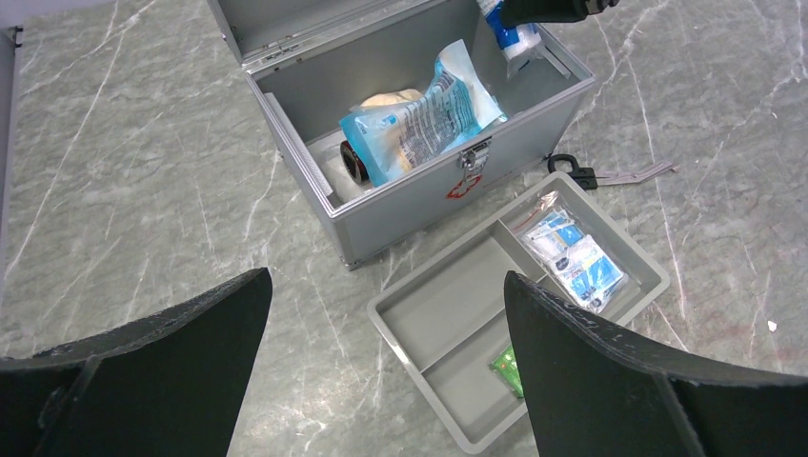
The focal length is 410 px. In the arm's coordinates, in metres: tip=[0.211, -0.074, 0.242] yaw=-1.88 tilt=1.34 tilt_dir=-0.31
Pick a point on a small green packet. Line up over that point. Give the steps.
Small green packet: pixel (503, 366)
Where the gripper would land: (388, 368)
Error right in the image: about 0.096 m
Error up in the image: about 0.000 m
Image right, in the arm's axes = (cos(yaw), sin(yaw)) = (cos(-1.88), sin(-1.88)) = (-0.304, -0.953)
Image up, in the arm's axes = (-sin(yaw), cos(yaw)) = (0.953, -0.304)
Move = error right * image right + error up * image up = 0.096 * (-0.304, -0.953) + 0.000 * (0.953, -0.304) = (-0.029, -0.091) m
Goal = tip + move = (0.211, -0.074) + (-0.029, -0.091) = (0.182, -0.165) m
Length of the move = sqrt((-0.029)^2 + (-0.091)^2) = 0.096 m
Lined up to begin with (within 0.02 m)? 0.096 >= 0.02, so no
